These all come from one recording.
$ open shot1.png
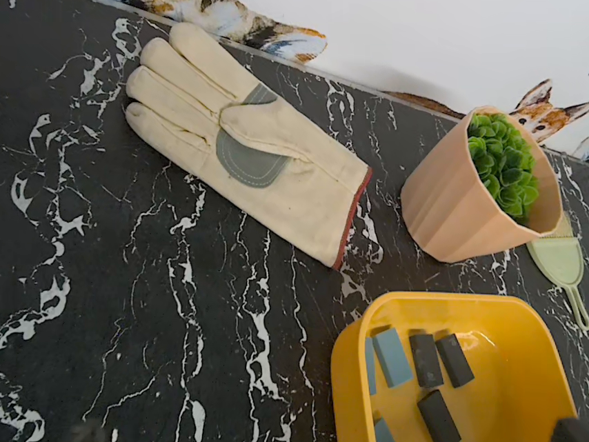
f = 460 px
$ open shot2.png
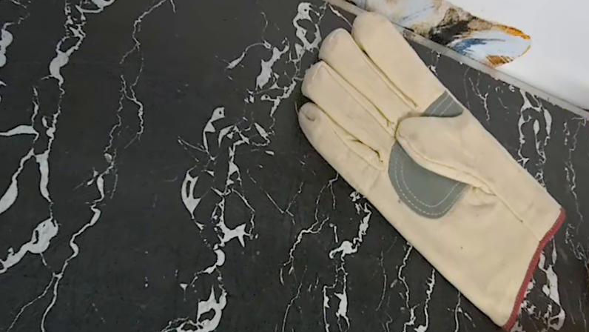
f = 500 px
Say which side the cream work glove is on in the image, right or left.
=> right
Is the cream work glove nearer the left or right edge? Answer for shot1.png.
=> left
